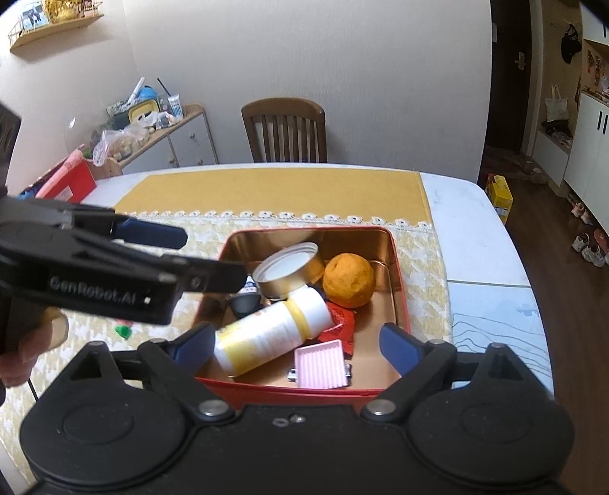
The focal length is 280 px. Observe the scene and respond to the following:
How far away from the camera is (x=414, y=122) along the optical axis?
1.028m

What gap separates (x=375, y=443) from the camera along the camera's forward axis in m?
0.046

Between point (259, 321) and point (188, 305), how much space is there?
139mm

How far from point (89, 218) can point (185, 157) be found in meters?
1.107

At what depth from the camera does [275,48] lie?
3.052ft

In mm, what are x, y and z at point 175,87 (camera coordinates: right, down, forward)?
(-604, -850, 1115)

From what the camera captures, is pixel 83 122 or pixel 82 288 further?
pixel 83 122

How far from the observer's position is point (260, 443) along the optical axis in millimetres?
47

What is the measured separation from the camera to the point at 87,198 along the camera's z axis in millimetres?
690

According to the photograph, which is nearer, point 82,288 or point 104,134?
point 82,288

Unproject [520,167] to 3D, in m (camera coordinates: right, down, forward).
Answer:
(2.029, -0.848, 1.892)

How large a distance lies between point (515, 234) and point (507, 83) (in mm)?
1652

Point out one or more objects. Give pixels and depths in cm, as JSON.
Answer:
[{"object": "red tin", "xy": [396, 275], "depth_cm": 25.8}, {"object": "wooden chair", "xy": [286, 130], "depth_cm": 114.6}, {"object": "tilted round can", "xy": [291, 269], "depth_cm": 28.7}, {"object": "red packet", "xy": [341, 324], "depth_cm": 25.5}, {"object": "red box", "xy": [69, 183], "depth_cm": 62.9}, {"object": "pink ribbed box", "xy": [321, 364], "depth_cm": 23.7}]

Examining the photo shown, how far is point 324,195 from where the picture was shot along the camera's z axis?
0.474 metres

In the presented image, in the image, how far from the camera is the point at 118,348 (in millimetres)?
293

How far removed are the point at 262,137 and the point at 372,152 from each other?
51.7cm

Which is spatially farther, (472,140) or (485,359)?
(472,140)

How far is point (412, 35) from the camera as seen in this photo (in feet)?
2.517
